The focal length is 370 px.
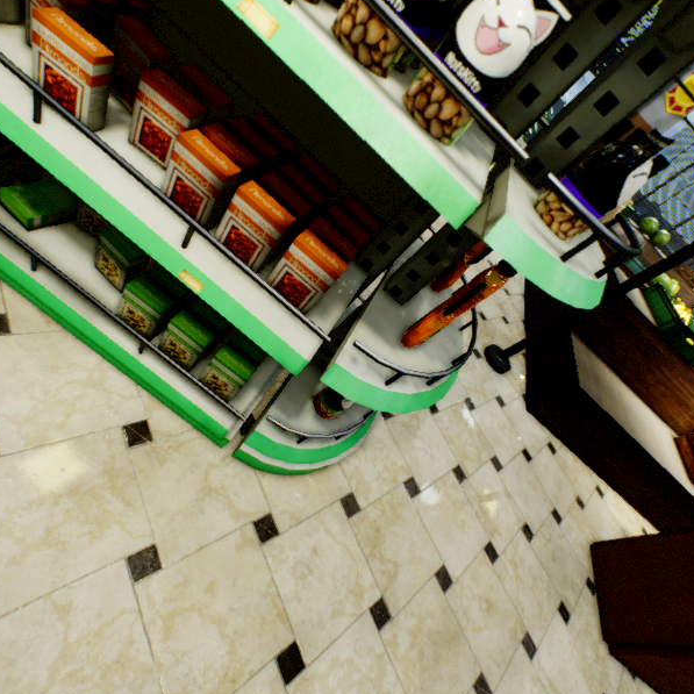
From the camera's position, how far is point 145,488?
1311 mm

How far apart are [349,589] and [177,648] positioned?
683mm

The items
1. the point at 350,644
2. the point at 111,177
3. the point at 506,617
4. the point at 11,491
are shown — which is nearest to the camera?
the point at 111,177

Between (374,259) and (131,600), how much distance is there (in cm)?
139

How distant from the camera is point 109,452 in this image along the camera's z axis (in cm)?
130

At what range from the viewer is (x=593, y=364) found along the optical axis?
3.43 meters

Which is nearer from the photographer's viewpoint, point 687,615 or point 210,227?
point 210,227

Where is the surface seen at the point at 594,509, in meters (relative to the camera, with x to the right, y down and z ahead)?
(2.00, 1.32, 3.08)

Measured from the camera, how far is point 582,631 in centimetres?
227

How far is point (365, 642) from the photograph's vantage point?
1496mm

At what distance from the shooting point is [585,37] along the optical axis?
897mm

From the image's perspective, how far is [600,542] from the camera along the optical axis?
2.78 m

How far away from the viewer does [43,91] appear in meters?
0.86

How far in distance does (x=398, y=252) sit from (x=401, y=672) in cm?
167

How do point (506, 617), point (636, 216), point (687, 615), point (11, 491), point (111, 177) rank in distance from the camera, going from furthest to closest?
point (636, 216) > point (687, 615) > point (506, 617) > point (11, 491) > point (111, 177)

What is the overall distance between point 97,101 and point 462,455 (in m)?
2.45

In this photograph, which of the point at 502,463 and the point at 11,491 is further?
the point at 502,463

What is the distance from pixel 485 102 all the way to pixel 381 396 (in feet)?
2.64

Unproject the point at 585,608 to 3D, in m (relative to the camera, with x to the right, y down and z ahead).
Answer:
(1.50, 1.65, 2.39)

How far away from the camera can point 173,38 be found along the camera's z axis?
1.23 meters

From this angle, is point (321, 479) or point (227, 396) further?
point (321, 479)

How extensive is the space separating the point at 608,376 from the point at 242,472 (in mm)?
3477

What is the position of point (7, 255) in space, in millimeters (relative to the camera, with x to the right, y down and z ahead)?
(-1205, -325, 1283)
